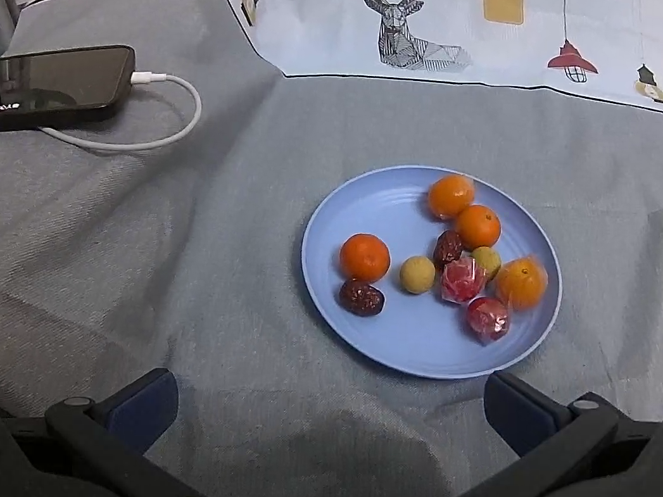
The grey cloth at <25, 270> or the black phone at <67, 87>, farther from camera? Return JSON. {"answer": "black phone"}
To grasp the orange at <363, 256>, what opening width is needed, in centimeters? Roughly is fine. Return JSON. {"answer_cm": 4}
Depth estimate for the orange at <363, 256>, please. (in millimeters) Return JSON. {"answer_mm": 343}
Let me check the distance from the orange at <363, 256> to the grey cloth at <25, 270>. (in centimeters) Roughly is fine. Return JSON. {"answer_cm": 23}
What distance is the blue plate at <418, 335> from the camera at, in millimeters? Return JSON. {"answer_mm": 330}
